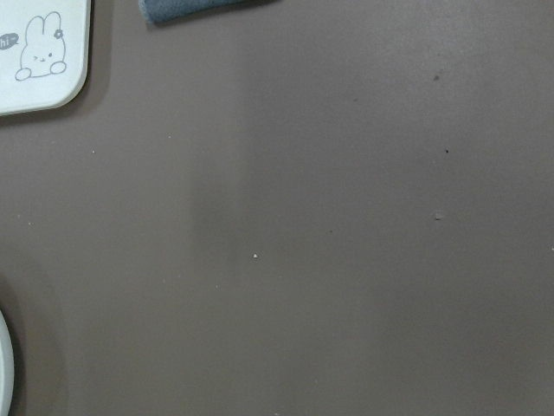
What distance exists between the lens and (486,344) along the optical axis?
9.68 inches

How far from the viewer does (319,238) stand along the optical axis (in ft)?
0.93

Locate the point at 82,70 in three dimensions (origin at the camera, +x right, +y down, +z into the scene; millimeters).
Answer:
(-170, -118, 348)

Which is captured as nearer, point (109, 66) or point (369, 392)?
point (369, 392)

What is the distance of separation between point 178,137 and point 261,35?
0.10 m

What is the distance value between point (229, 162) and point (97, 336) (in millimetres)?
179

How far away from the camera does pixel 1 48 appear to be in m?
0.39

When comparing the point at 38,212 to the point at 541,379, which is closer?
the point at 541,379

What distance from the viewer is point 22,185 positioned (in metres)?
0.37

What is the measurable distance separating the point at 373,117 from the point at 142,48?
20.8 centimetres

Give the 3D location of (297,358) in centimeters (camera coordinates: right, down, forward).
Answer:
(1.3, 10.5, 27.8)

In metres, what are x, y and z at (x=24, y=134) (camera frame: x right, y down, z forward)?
(-0.237, -0.067, 0.373)

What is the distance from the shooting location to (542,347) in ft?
0.78

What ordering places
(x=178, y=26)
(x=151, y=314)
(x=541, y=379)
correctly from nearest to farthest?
(x=541, y=379) < (x=151, y=314) < (x=178, y=26)

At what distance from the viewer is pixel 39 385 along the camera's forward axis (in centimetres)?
33.6

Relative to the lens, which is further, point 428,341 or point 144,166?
point 144,166

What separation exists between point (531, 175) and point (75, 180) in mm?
350

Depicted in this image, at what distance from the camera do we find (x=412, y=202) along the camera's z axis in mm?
268

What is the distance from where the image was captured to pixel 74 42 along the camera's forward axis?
36.5 centimetres

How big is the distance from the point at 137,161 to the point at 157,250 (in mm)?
77

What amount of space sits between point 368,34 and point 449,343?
8.60 inches

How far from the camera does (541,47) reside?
0.839 ft

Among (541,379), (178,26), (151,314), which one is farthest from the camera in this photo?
(178,26)
